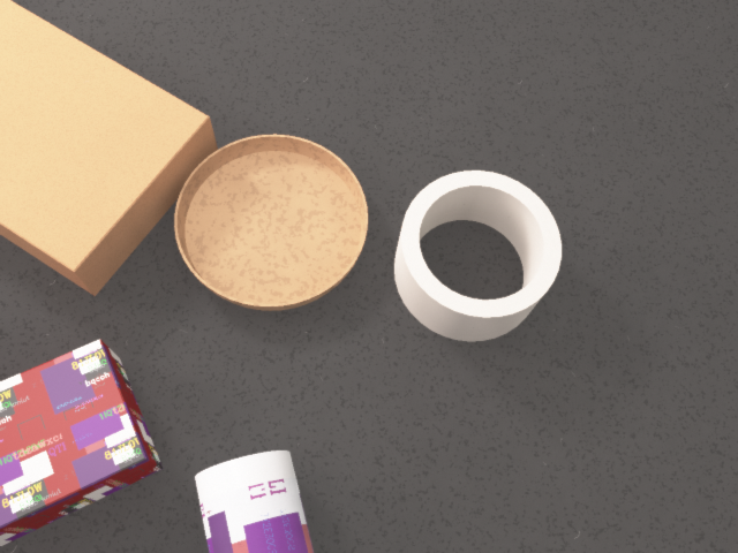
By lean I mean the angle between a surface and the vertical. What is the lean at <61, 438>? approximately 90 degrees
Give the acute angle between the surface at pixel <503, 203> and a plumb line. approximately 0 degrees
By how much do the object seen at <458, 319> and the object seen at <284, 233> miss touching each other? approximately 0.021 metres
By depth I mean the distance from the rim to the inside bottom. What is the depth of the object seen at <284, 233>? approximately 0.014 metres
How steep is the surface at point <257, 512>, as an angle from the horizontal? approximately 9 degrees
